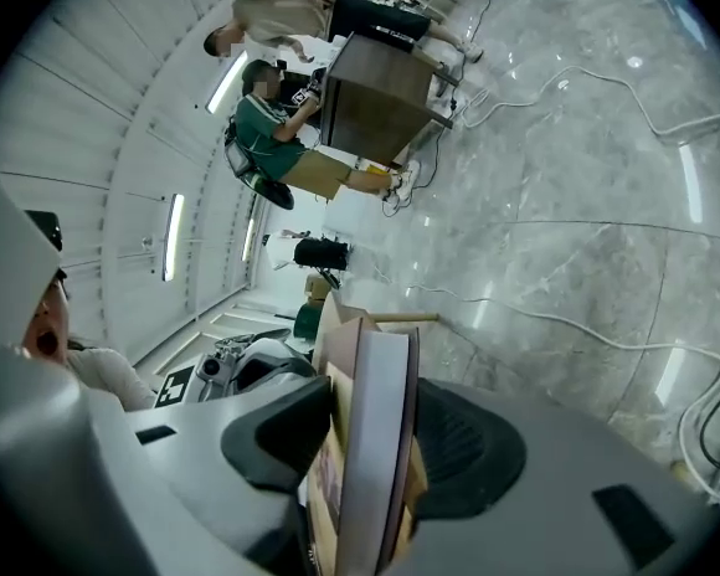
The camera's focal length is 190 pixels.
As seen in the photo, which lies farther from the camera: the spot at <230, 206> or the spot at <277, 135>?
The spot at <230, 206>.

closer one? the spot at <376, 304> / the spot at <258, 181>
The spot at <258, 181>.

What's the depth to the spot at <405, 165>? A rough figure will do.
~1.4 metres.

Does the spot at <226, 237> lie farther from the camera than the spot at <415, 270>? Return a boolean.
True

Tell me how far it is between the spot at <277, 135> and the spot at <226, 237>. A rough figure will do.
~4.3 metres.

